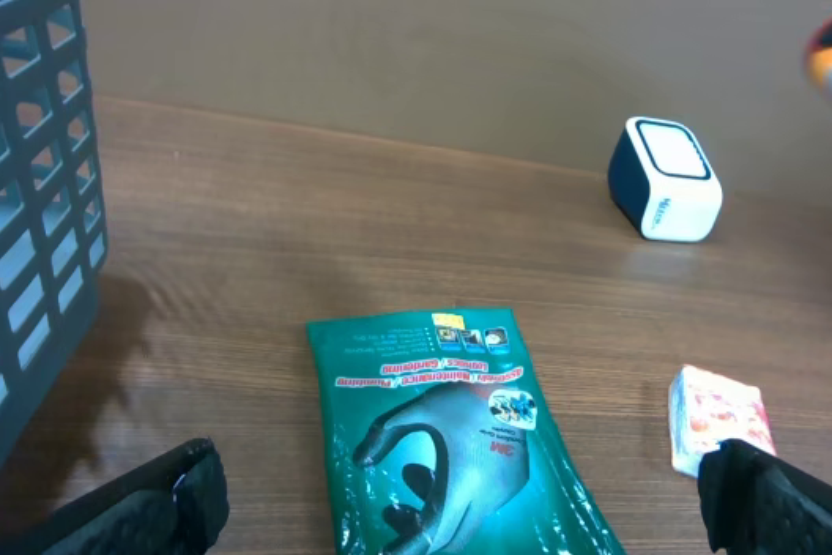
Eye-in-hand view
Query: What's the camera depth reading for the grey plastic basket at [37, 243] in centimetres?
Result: 23
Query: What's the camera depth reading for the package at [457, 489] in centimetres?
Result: 25
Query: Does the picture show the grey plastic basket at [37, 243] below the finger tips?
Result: no
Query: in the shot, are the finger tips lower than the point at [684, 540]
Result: no
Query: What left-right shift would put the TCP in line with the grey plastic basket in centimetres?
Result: 20 to the left
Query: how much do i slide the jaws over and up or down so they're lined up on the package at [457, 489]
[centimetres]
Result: 1 to the left / 12 down
